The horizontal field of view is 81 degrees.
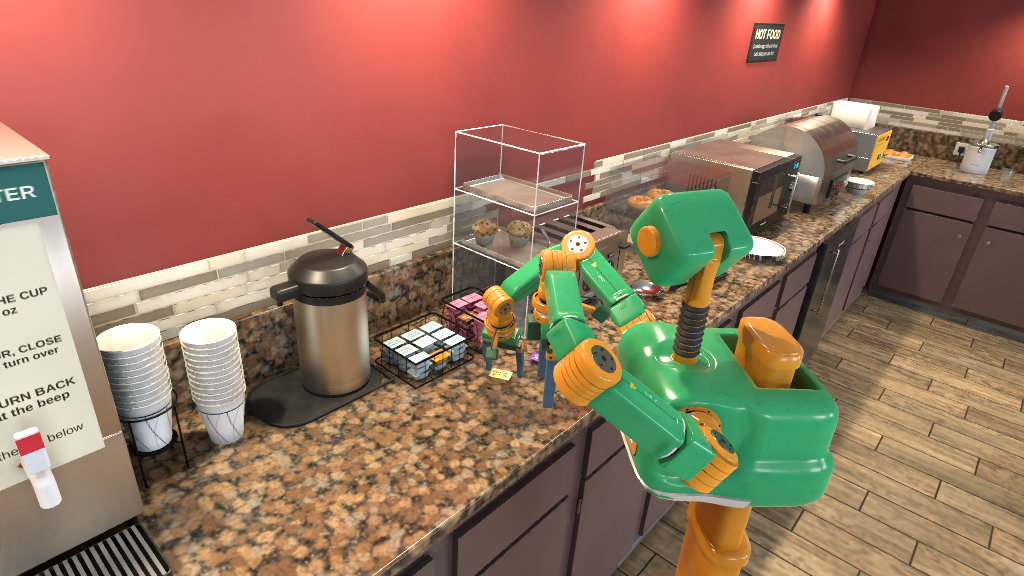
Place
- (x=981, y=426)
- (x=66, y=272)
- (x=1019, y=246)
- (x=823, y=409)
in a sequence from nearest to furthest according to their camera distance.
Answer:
1. (x=66, y=272)
2. (x=823, y=409)
3. (x=981, y=426)
4. (x=1019, y=246)

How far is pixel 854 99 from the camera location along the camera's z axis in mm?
4456

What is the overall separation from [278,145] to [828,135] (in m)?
2.58

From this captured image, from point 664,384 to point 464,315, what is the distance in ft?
2.48

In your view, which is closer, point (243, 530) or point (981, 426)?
point (243, 530)

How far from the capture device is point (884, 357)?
347.5cm

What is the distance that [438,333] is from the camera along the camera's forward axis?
5.003 feet

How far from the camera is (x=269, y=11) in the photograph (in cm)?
114.7

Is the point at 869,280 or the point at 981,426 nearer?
the point at 981,426

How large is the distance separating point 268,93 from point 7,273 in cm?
60.4

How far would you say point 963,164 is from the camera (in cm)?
386.7

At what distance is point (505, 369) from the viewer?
4.895 feet

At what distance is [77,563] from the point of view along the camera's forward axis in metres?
0.91

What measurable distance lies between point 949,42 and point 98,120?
4896mm

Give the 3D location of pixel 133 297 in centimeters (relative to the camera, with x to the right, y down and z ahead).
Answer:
(-71.6, 1.8, 113.0)

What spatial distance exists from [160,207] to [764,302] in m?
1.96

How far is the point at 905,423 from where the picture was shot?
9.555 ft

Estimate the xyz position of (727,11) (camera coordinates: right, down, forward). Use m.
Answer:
(0.923, -1.185, 2.562)

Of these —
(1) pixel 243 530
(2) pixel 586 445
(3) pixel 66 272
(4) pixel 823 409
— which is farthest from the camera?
(2) pixel 586 445

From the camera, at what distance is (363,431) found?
1.25m

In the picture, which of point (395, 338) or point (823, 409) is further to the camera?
point (395, 338)

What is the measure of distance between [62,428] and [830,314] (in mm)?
3564

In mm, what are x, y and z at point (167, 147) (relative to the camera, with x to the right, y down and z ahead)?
(-629, -257, 1092)
